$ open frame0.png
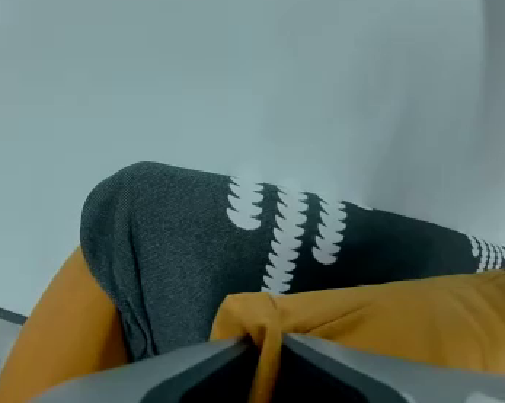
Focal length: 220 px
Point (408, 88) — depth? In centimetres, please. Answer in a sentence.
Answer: The camera sees point (408, 88) at a depth of 28.3 centimeters.
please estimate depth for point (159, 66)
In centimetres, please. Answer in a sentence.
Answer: The range from the camera to point (159, 66) is 25.9 centimeters.
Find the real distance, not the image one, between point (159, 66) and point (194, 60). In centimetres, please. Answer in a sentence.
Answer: The vector from point (159, 66) to point (194, 60) has a length of 4.5 centimeters.
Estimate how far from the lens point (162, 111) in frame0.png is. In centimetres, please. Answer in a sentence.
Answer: The z-distance from the camera to point (162, 111) in frame0.png is 28.5 centimeters.
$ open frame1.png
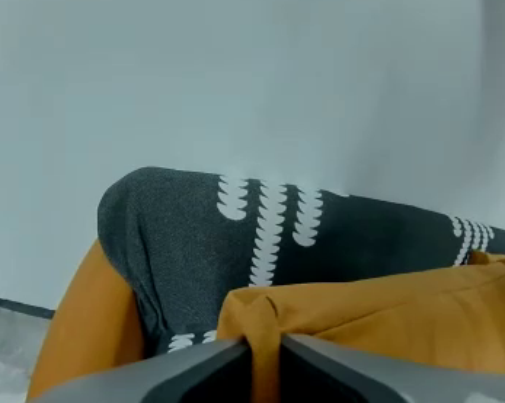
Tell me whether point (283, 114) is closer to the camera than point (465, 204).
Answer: Yep.
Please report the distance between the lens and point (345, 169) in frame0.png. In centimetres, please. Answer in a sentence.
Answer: The distance between the camera and point (345, 169) in frame0.png comes out to 34.1 centimeters.
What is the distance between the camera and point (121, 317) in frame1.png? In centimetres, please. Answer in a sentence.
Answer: The camera sees point (121, 317) in frame1.png at a depth of 27.6 centimeters.
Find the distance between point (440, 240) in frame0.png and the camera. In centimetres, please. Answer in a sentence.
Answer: From the look of it, point (440, 240) in frame0.png is 36.3 centimeters from the camera.
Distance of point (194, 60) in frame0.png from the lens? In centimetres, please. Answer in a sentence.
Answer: Point (194, 60) in frame0.png sits 26.0 centimeters from the camera.
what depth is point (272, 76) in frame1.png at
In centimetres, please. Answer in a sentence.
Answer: The depth of point (272, 76) in frame1.png is 31.4 centimeters.
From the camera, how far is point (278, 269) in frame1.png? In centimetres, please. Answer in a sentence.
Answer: The photo places point (278, 269) in frame1.png at a depth of 38.0 centimeters.
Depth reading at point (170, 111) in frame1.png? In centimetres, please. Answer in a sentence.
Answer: The distance between the lens and point (170, 111) in frame1.png is 32.7 centimeters.
